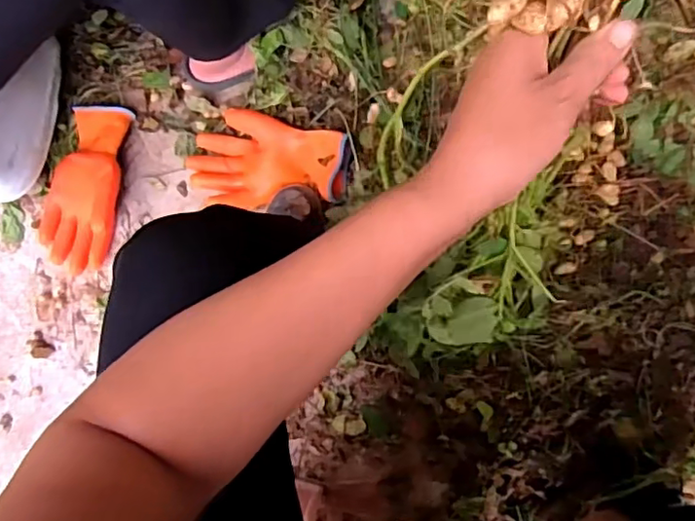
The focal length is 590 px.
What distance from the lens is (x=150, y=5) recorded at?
599 millimetres

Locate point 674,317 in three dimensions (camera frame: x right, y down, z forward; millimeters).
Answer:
(396, 70, 713)

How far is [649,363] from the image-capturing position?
722mm

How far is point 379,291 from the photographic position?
1.006ft

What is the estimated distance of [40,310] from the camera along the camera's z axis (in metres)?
0.896

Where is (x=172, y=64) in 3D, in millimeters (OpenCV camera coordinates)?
(-263, -295, 885)

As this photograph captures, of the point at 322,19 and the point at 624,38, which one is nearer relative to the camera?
the point at 624,38

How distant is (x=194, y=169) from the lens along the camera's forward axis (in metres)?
0.861

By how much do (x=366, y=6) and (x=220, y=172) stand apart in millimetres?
314

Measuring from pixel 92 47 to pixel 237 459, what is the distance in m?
0.776

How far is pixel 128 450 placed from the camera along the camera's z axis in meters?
0.299

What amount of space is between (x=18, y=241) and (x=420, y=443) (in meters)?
0.682

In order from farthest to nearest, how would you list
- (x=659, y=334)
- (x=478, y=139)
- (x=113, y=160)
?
(x=113, y=160) > (x=659, y=334) > (x=478, y=139)

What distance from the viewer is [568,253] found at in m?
0.763

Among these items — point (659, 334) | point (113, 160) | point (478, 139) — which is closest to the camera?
point (478, 139)

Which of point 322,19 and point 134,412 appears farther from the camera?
point 322,19

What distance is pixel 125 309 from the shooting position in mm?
380

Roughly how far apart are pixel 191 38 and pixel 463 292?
45.1 centimetres

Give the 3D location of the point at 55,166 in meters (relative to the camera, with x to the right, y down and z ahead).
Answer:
(-0.438, -0.142, 0.883)

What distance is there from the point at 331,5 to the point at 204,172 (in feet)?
0.961

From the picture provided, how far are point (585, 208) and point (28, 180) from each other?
0.757 m

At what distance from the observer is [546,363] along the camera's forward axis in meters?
0.761

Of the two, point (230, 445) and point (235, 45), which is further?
point (235, 45)
